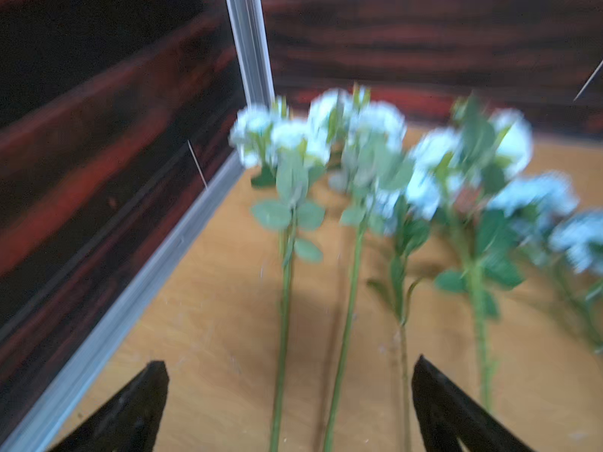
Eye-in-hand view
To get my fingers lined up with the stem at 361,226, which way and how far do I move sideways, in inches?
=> right by 3.1 inches
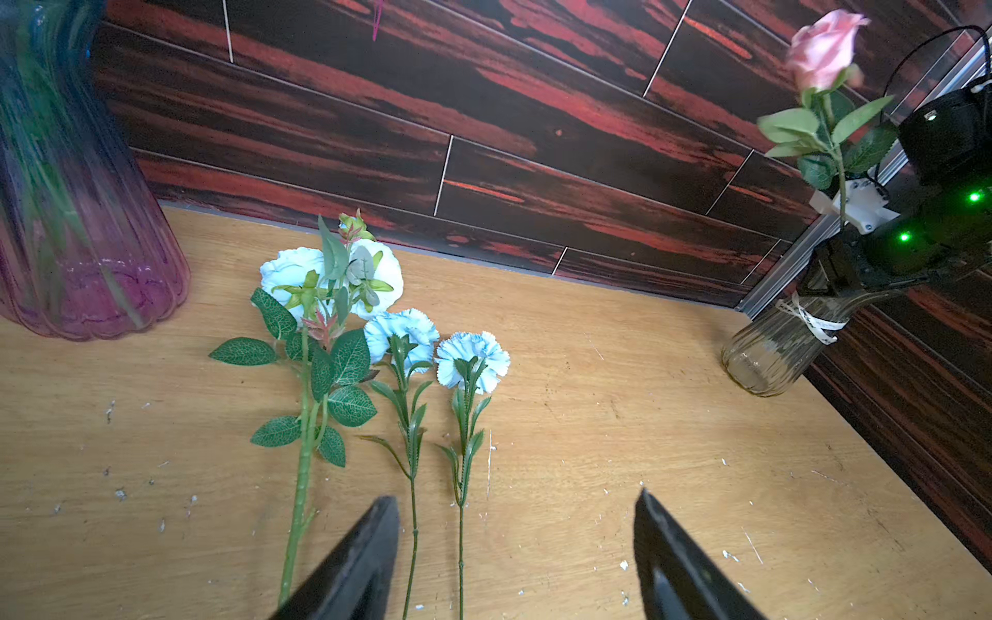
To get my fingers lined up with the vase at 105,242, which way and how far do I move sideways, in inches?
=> left by 11.0 inches
